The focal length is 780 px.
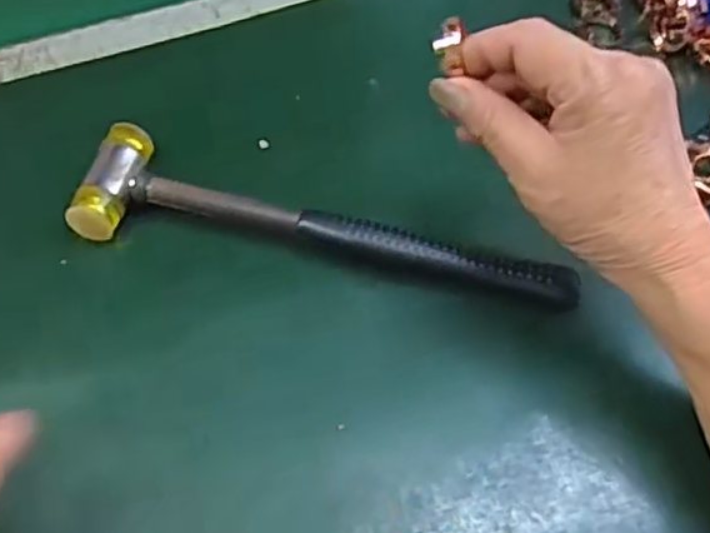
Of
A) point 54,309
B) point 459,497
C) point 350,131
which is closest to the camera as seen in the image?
point 459,497

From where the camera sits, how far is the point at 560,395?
350 millimetres

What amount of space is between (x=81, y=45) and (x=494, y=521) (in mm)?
345

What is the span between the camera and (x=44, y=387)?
33.4 cm

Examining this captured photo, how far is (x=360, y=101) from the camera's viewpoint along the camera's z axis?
0.44 metres

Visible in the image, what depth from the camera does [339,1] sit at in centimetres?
49.2

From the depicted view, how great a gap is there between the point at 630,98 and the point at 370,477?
0.18 m

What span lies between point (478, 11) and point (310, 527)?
1.041 ft

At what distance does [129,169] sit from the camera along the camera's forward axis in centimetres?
38.0

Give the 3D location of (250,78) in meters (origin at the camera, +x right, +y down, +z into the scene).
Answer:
(-0.060, -0.108, 0.448)

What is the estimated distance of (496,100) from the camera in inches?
12.73

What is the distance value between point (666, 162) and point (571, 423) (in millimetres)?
119

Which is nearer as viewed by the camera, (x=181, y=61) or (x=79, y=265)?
(x=79, y=265)

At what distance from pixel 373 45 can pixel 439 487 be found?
0.26 metres

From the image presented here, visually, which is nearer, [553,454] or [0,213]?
[553,454]

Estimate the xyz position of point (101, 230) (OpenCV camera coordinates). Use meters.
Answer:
(-0.122, -0.017, 0.369)

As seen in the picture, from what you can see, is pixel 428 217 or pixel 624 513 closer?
pixel 624 513

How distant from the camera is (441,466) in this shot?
0.33m

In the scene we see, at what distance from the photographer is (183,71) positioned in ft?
1.47

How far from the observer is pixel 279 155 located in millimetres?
419

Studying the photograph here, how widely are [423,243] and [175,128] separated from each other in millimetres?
150

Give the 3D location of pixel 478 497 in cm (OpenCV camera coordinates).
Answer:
(5.1, 9.6, 32.5)

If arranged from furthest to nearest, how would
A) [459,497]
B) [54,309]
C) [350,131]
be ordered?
[350,131] > [54,309] > [459,497]
